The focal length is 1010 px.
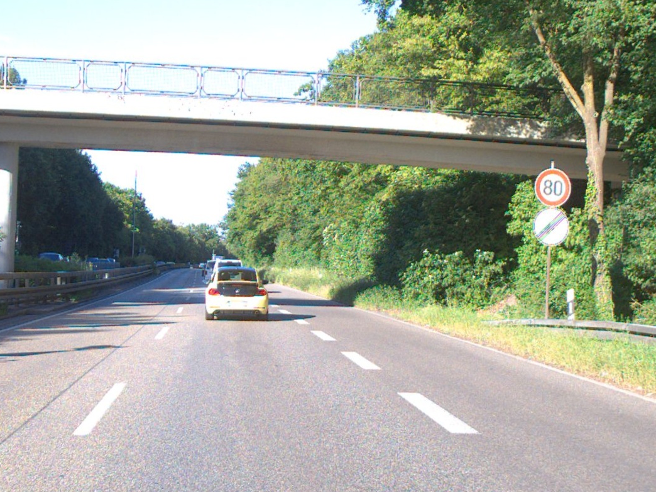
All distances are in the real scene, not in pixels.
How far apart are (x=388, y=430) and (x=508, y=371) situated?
22.1 feet

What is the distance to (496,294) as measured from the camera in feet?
126

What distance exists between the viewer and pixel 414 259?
130 feet

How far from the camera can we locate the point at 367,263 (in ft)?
165

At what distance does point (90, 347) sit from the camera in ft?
60.9

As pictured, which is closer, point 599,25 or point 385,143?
point 599,25

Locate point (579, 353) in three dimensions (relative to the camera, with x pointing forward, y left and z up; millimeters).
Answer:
(16619, -4027, -1646)

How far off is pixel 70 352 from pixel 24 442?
9088mm

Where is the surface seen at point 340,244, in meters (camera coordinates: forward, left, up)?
(63.93, -0.77, 0.10)

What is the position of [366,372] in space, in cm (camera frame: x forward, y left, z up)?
(1527, -57, -180)

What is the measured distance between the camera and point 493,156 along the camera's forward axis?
3361 centimetres

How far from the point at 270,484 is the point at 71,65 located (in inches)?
992

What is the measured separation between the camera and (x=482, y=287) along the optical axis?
1502 inches

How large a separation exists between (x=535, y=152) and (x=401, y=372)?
19710 mm

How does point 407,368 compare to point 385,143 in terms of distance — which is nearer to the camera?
point 407,368

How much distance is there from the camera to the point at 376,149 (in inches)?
1306

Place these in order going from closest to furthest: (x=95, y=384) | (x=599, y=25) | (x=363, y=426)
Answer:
(x=363, y=426) → (x=95, y=384) → (x=599, y=25)

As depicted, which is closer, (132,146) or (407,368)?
(407,368)

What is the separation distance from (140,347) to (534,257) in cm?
1402

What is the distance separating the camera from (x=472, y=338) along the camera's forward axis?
2293cm

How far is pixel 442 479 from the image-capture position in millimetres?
7712

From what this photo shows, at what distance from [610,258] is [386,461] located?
1551 centimetres

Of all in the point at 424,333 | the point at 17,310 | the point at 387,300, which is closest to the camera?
the point at 424,333
